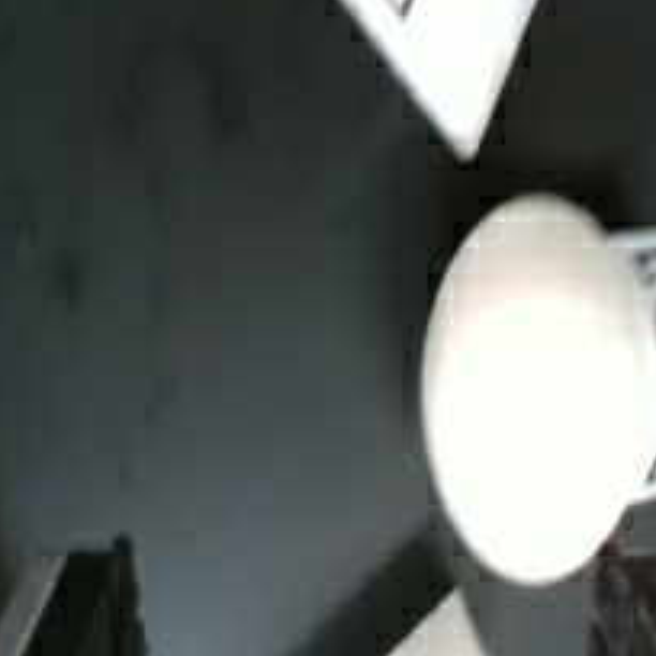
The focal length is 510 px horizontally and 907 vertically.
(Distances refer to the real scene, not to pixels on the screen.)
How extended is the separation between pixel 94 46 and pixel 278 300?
7.1 centimetres

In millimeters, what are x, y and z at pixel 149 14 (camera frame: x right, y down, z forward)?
(-55, -55, 157)

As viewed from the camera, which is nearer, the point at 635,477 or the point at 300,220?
the point at 635,477

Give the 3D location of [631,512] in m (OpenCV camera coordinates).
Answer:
(0.111, 0.038, 0.187)

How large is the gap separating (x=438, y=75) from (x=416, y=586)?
0.100 m

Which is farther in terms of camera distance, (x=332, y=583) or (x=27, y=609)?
(x=332, y=583)

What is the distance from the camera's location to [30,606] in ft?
0.231

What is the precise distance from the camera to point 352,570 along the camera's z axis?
0.179 m

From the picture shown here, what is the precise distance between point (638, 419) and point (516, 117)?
0.238 feet

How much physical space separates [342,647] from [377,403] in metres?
0.051

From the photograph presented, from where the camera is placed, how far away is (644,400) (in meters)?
0.123

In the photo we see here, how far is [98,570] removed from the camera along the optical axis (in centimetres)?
7.5

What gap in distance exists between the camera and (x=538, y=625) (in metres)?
0.187

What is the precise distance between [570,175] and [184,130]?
5.09 inches

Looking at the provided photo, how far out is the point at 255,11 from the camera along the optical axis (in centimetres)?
16.0

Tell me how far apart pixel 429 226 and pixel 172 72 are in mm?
88

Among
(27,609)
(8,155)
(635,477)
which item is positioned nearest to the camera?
(27,609)

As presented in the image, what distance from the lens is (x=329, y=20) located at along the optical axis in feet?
0.534

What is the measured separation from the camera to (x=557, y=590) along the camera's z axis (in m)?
0.187

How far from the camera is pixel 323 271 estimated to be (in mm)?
169

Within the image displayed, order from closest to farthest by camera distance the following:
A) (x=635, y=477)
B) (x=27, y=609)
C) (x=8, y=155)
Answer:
1. (x=27, y=609)
2. (x=635, y=477)
3. (x=8, y=155)

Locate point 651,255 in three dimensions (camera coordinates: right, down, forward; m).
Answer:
(0.091, -0.011, 0.143)

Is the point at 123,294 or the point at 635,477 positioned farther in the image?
the point at 123,294
